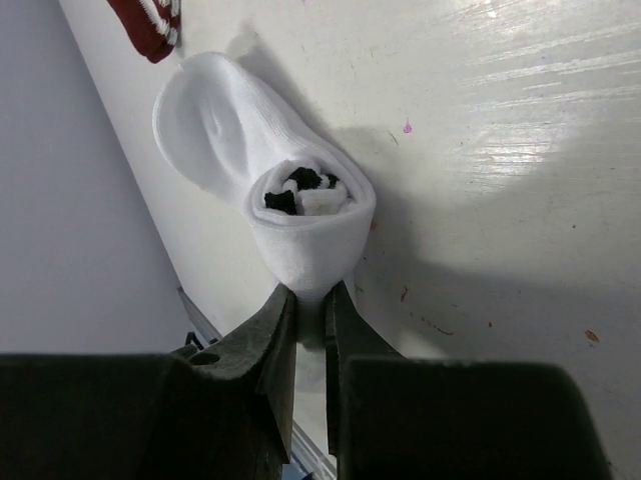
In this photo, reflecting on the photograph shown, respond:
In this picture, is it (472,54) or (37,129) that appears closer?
(472,54)

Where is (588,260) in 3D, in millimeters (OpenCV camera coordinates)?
(54, 5, 81)

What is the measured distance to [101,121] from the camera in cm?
62.7

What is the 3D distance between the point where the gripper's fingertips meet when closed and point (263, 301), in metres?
0.163

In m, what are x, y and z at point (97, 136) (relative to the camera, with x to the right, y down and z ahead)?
(-0.372, -0.164, 0.628)

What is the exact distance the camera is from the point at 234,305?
394 mm

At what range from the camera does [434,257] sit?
0.120 m

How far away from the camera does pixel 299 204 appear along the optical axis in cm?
12.4

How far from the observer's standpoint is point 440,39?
8.8cm

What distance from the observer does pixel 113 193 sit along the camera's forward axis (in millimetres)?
657

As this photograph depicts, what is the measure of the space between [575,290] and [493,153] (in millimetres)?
35

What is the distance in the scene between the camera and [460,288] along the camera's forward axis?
116 millimetres

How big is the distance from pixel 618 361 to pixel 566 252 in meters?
0.026

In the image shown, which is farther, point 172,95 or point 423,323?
point 172,95

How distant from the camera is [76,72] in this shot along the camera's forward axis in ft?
1.959

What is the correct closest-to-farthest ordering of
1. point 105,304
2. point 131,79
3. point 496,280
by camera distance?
point 496,280, point 131,79, point 105,304

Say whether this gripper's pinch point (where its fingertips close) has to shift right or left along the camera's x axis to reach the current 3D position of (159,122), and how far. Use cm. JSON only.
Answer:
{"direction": "left", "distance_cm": 6.7}

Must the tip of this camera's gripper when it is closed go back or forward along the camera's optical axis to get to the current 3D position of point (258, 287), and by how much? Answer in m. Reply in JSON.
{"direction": "forward", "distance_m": 0.149}

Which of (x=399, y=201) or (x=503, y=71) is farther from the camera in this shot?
(x=399, y=201)

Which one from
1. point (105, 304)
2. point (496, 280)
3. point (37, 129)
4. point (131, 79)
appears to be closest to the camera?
point (496, 280)

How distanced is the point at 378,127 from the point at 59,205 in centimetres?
66.9

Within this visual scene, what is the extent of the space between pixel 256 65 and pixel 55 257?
633mm

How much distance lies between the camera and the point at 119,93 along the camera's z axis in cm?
44.3

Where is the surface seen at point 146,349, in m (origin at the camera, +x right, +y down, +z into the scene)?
(-0.344, 0.212, 0.741)

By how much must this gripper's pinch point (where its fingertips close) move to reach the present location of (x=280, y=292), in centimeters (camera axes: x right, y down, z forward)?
(-1.0, -0.1, -2.6)

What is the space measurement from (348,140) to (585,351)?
89 millimetres

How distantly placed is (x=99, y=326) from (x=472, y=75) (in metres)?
0.766
